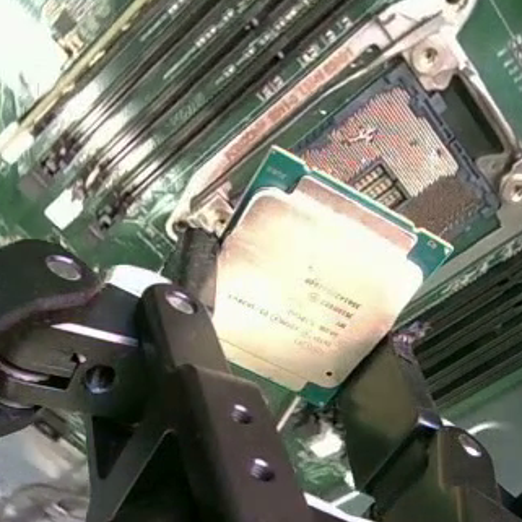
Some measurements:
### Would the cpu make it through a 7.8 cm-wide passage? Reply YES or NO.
YES

